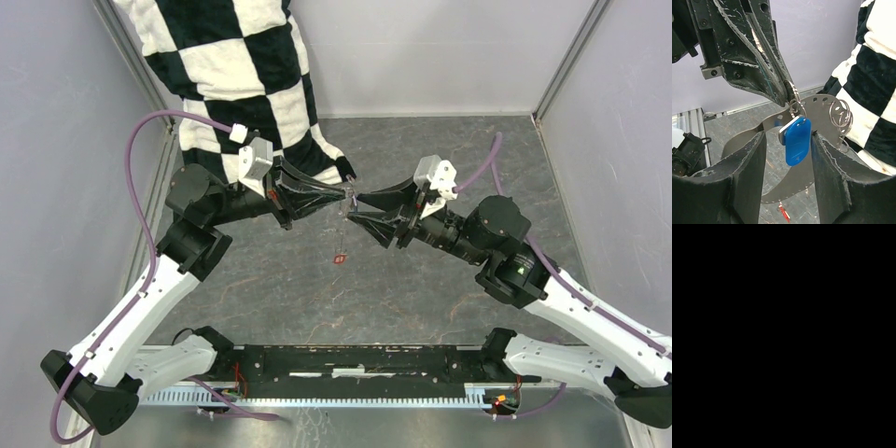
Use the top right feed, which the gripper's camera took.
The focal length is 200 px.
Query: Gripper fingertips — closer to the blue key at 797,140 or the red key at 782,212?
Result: the blue key
